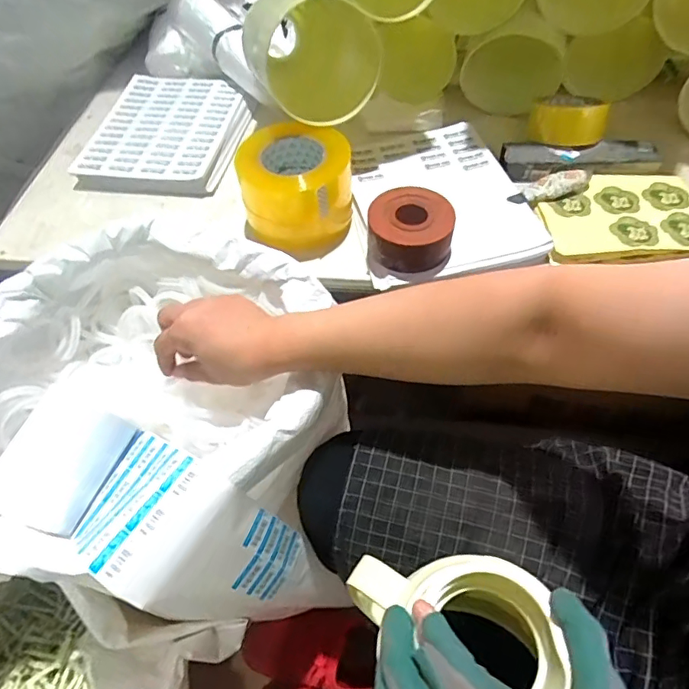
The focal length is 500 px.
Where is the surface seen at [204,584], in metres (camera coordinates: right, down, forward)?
(-0.120, 0.206, 0.428)

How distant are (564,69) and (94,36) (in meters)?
0.760

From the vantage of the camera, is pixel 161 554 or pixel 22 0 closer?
pixel 161 554

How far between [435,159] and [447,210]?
16.5 cm

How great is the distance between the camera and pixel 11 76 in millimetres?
827

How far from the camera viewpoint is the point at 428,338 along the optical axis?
389 millimetres

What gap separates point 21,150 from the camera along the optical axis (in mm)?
918

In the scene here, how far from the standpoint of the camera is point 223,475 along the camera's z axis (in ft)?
1.334

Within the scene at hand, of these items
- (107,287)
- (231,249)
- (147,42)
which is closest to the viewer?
(231,249)

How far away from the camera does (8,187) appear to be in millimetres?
943

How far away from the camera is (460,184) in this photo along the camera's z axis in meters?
0.685

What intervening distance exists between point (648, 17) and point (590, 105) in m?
0.122

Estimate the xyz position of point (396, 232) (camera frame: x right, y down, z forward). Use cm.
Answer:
(5.8, -12.4, 55.5)

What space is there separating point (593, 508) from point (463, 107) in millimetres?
591

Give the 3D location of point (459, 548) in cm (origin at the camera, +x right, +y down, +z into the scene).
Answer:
(10.0, 17.8, 43.5)

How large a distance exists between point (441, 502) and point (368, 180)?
44.5cm

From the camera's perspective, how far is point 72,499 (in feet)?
1.485

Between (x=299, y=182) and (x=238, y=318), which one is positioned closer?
(x=238, y=318)

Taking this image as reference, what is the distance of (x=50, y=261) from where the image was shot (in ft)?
1.717

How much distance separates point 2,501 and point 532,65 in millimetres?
825

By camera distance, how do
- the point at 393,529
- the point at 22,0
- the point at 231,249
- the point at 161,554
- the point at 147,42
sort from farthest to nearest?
the point at 147,42
the point at 22,0
the point at 231,249
the point at 393,529
the point at 161,554

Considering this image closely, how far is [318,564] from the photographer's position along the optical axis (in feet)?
1.773
